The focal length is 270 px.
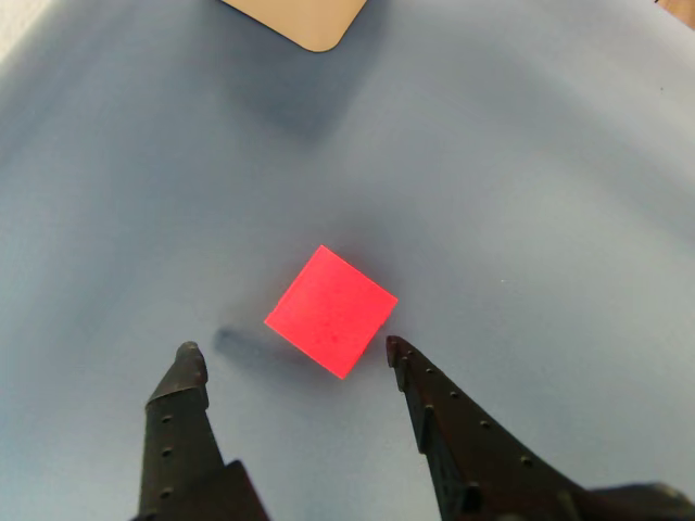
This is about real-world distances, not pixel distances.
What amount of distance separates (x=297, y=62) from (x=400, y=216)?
0.094 metres

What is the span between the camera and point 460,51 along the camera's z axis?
0.460 feet

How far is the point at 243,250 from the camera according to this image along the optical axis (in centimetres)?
13.4

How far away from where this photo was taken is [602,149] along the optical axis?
0.145 meters

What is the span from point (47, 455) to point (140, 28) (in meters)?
0.218

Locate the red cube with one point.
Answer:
[329,310]

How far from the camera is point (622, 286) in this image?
0.145m

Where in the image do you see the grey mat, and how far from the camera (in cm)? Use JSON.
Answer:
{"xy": [543, 194], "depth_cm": 14.3}

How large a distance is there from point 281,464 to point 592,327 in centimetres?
17.9

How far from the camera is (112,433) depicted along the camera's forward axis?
131 millimetres

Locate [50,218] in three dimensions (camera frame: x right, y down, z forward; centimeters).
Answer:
(-14.1, -2.0, 12.8)

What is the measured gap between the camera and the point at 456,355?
0.458ft

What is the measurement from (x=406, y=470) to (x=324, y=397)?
0.191ft

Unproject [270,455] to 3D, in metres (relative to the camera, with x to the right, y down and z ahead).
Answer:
(-0.035, 0.098, 0.134)

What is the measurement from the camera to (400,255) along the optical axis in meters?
0.139

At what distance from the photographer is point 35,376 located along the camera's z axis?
0.420 feet
